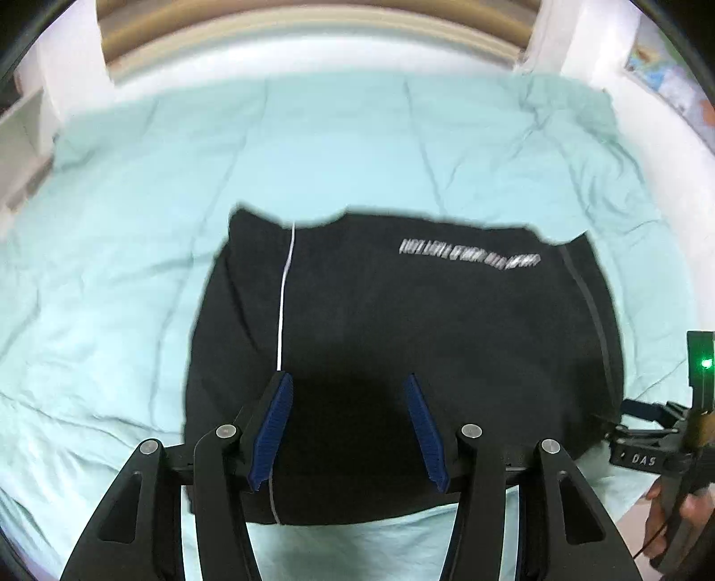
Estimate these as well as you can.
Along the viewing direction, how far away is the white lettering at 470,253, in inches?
About 11.1in
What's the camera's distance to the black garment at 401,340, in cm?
About 24.8cm
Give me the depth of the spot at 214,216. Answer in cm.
About 39.0cm
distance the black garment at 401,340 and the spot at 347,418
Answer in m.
About 0.087m
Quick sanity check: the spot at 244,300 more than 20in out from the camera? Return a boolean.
False
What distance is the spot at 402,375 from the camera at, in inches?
About 9.0in
